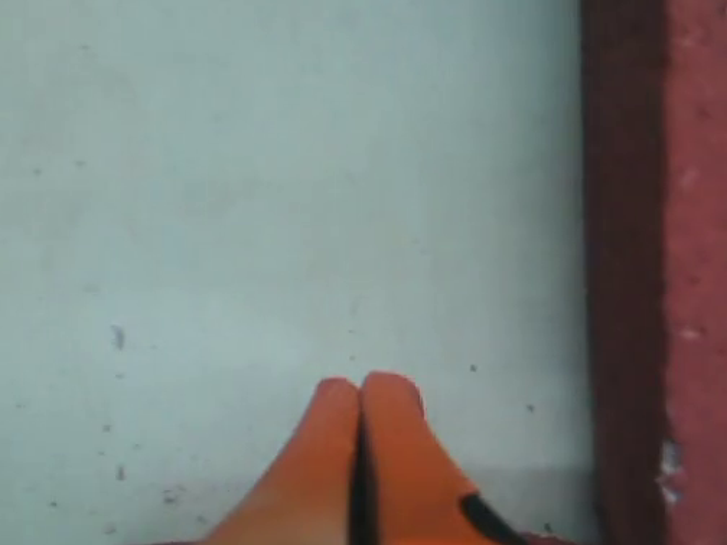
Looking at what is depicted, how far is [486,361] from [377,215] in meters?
0.039

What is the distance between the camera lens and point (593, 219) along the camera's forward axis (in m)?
0.138

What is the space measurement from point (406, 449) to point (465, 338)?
0.210 ft

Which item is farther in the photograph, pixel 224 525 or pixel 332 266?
pixel 332 266

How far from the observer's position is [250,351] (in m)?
0.158

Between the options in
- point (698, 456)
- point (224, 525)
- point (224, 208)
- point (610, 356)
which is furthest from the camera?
point (224, 208)

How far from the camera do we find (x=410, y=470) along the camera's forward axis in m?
0.087

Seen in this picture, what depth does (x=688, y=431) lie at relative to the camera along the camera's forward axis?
101 millimetres

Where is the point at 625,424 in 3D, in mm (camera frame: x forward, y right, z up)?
(125, 45, -26)

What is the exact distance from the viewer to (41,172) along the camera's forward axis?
15.5 cm

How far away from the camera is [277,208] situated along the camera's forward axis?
0.151m

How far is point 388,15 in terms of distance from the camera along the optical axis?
0.142m

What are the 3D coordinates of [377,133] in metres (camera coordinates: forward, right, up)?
(0.146, 0.003, 0.029)

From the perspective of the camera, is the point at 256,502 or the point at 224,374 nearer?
the point at 256,502

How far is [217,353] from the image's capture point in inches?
6.27

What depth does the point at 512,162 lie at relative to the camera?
14.5 centimetres

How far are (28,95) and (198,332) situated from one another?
62mm

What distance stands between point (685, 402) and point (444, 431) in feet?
0.215

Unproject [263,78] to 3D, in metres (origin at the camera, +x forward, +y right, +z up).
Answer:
(0.146, -0.021, 0.040)

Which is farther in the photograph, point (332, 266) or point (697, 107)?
point (332, 266)

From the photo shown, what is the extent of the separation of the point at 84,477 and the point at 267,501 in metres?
0.106

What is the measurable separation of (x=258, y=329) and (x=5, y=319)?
5.8cm

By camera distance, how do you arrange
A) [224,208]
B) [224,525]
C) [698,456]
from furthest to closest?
[224,208], [698,456], [224,525]
